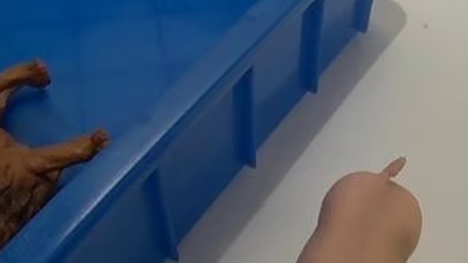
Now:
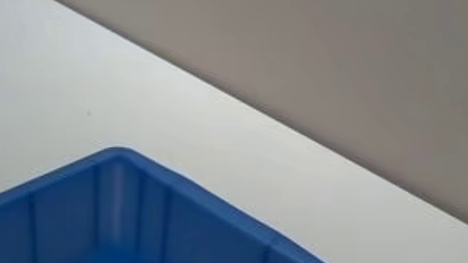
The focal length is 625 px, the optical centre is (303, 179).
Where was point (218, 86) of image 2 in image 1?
out of view
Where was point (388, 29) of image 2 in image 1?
out of view
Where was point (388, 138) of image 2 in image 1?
out of view
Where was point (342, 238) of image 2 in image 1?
out of view
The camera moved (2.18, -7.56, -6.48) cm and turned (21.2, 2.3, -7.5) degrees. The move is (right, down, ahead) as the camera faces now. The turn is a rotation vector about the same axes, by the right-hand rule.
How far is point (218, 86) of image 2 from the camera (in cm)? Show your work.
Match in image 1: out of view, so can't triangulate
Depth by eye ≈ 67.2 cm
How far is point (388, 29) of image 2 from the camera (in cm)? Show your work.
Match in image 1: out of view, so can't triangulate
Depth by eye ≈ 53.5 cm
